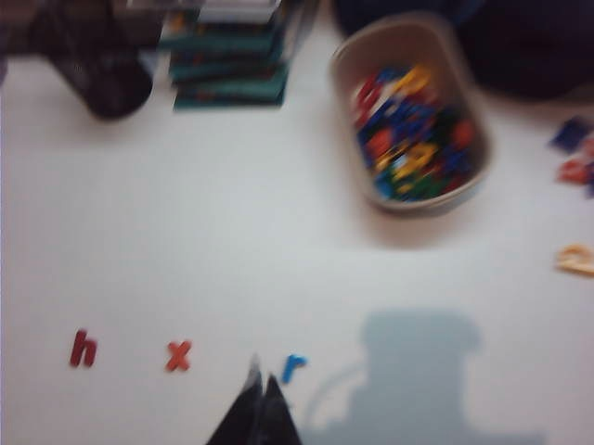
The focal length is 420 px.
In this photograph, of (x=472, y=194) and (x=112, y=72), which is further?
(x=112, y=72)

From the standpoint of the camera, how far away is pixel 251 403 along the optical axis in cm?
8.5

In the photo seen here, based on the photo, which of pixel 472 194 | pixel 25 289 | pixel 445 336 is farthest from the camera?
pixel 25 289

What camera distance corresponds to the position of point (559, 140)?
1.310 ft

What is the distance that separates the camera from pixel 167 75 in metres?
0.510

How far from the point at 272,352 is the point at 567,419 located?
0.233m

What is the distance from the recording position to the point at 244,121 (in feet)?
1.534

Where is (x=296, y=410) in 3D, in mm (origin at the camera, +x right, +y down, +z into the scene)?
(-5, 155, 346)

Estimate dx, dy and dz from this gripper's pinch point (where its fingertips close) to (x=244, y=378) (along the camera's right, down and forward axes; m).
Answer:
(-0.040, 0.098, 0.266)

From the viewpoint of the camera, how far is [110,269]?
0.422 m

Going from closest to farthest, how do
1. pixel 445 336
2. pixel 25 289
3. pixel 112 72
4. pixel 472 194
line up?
pixel 445 336, pixel 472 194, pixel 25 289, pixel 112 72

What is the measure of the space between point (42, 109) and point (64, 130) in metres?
0.052

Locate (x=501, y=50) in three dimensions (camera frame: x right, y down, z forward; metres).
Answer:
(0.179, -0.154, 0.381)

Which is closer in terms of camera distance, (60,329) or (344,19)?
(60,329)

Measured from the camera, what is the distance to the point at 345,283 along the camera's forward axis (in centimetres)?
38.1

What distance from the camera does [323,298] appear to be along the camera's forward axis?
37.9 cm

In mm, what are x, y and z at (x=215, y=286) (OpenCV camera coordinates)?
(-82, 61, 398)

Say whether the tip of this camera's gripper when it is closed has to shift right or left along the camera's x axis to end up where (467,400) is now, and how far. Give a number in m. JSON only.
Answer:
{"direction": "right", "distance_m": 0.137}

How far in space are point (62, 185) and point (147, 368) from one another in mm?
233

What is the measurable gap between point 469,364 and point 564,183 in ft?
0.619

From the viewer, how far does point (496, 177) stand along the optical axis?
1.306 feet

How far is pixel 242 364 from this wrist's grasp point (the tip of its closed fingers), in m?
0.288

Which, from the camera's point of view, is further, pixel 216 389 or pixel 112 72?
pixel 112 72

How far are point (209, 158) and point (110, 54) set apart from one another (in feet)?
0.489

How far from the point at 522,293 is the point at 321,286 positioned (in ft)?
0.556

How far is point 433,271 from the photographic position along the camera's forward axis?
0.373 m

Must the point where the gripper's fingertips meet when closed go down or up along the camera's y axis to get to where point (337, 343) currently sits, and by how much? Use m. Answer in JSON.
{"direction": "down", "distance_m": 0.068}
